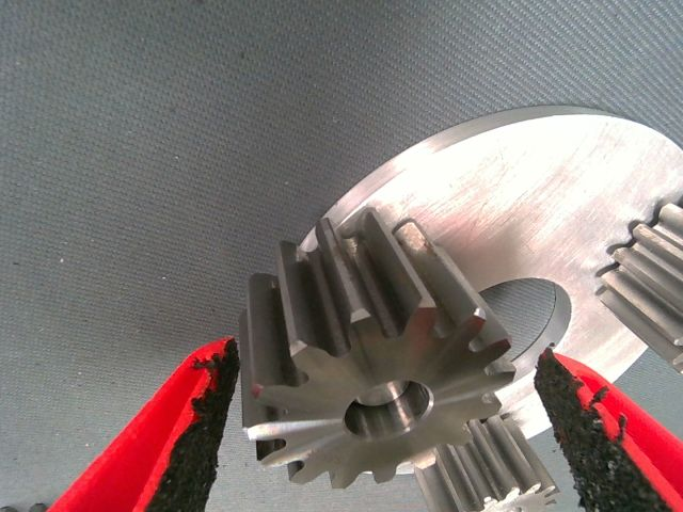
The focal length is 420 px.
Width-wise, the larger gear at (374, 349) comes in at 43 millimeters.
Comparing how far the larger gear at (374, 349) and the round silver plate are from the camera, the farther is the round silver plate.
